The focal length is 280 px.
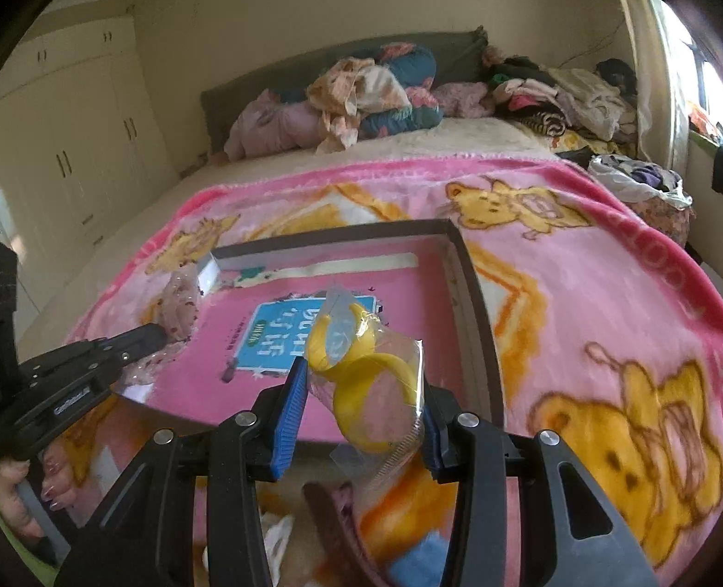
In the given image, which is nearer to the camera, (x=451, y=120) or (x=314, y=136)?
(x=314, y=136)

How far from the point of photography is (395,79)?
33.20 inches

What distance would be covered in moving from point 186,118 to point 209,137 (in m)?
0.355

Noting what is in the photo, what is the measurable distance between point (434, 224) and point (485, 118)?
4.077 ft

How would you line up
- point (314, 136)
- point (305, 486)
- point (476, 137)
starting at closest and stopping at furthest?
1. point (305, 486)
2. point (476, 137)
3. point (314, 136)

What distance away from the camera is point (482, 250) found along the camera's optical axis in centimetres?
28.4

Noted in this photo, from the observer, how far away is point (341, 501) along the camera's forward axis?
11.3 centimetres

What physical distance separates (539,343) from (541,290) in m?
0.064

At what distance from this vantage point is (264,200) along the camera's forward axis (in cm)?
52.4

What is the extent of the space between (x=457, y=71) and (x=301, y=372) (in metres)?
1.898

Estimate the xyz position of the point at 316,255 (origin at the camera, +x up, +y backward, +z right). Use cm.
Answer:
(4.3, -31.7, -5.1)

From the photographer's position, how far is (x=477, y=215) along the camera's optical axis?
343 millimetres

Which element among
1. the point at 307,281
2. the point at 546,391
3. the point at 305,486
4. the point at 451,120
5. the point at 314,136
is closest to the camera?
the point at 305,486

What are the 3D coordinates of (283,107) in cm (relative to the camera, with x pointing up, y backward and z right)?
(83.1, -103.2, -34.6)

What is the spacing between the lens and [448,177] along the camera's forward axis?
46.8 centimetres

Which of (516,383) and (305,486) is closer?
(305,486)

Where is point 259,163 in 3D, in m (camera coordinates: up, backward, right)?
(0.569, -1.084, -0.439)

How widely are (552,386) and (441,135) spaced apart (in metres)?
0.938

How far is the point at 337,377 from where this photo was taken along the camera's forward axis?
0.101 metres

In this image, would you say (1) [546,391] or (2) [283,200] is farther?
(2) [283,200]

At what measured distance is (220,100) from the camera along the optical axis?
63.61 inches

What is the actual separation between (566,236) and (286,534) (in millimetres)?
390

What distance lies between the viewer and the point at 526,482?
57 millimetres
